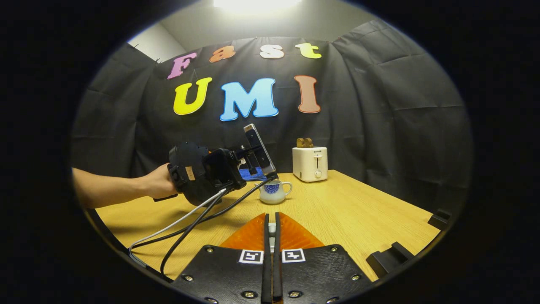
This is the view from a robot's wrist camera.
Query: Need to know the nearer one: the spot at [228, 72] or the wooden table at [359, 219]. Don't guess: give "None" if it isn't shown.
Result: The wooden table at [359, 219]
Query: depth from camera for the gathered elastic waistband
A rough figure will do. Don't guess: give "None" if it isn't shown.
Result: None
Query: At which pixel can you see a white toaster, and how far away, in cm? Don't guess: give "None" if it isn't shown.
Result: [309, 163], 54 centimetres
